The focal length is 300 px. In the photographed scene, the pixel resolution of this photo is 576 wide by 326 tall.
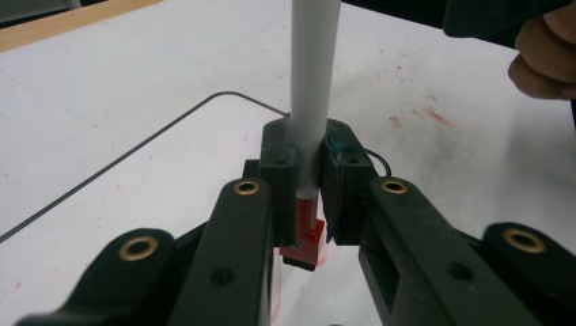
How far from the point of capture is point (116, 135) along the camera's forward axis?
0.217 m

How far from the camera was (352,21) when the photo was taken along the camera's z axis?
0.417 meters

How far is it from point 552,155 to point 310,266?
0.844ft

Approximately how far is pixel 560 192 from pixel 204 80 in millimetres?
306

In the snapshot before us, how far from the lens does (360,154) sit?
0.086m

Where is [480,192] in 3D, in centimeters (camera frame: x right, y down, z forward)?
(13.9, 2.1, 21.3)

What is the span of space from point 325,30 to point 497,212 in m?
0.197

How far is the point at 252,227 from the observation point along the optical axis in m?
0.063

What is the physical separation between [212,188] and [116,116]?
0.111 meters

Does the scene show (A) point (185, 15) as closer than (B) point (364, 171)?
No

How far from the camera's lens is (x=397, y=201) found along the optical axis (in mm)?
69

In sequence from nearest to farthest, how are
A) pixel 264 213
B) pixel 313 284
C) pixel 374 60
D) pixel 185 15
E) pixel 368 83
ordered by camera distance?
pixel 264 213 → pixel 313 284 → pixel 368 83 → pixel 374 60 → pixel 185 15

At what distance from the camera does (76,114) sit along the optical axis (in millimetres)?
228

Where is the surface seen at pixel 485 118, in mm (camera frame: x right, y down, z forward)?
(188, -42, 279)

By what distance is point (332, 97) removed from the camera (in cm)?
27.9

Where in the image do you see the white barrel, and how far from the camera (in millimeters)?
(313, 87), 81 millimeters

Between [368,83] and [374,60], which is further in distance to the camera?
[374,60]

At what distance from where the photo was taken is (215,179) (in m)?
0.192
